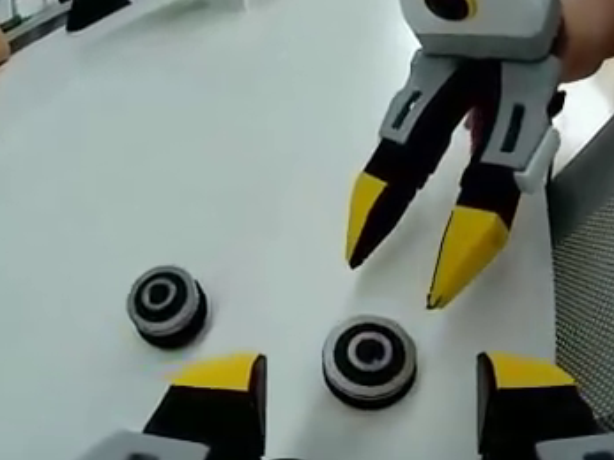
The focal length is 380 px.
**Figure out whether point 427,52 or point 82,225 is nearer the camera.
1) point 82,225 2) point 427,52**
2

**Who's farther from the camera here, point 411,315 or point 340,73?
1) point 411,315 2) point 340,73**
2

**If I'm looking through this camera, how far away is point 223,48?
1) 741 millimetres 2) 478 millimetres**
2

**What's the z-distance of point 575,269 from the camera?
1) 114 millimetres 2) 200 millimetres**
2

**Say the depth of point 115,283.
1) 214 millimetres 2) 152 millimetres**
1

